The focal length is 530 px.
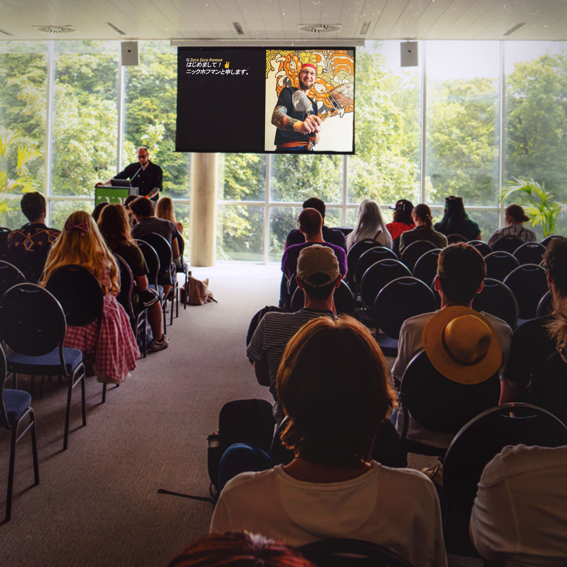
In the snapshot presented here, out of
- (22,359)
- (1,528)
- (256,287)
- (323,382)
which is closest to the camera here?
(323,382)

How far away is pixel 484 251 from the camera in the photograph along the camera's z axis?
5332 millimetres

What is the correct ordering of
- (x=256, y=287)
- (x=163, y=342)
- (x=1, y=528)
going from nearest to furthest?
(x=1, y=528), (x=163, y=342), (x=256, y=287)

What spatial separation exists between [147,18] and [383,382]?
30.3 ft

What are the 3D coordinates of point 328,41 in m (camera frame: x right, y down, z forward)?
(0.82, -4.39, 9.59)

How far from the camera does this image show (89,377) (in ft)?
13.7

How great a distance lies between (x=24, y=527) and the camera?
2.21m

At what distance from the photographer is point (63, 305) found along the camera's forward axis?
10.7 ft

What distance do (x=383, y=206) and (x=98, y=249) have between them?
7.58 metres

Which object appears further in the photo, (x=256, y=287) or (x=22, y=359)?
(x=256, y=287)

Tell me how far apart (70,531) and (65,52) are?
10.5 meters

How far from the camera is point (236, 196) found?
10625mm

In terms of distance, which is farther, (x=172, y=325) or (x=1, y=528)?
(x=172, y=325)

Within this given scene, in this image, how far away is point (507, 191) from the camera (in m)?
10.1

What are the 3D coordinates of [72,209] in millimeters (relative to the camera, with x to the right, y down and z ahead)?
(-4344, -1521, 10883)

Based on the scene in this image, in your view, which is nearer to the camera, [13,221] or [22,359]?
[22,359]

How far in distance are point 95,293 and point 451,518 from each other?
2.44m

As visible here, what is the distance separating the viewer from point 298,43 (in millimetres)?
9477

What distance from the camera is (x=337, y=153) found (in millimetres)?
9398

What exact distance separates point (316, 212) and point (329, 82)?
18.2 ft

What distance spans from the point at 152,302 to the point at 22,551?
2.70m

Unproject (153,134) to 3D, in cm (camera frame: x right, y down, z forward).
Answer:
(-258, -295, 1049)

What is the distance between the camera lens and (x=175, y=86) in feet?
33.8
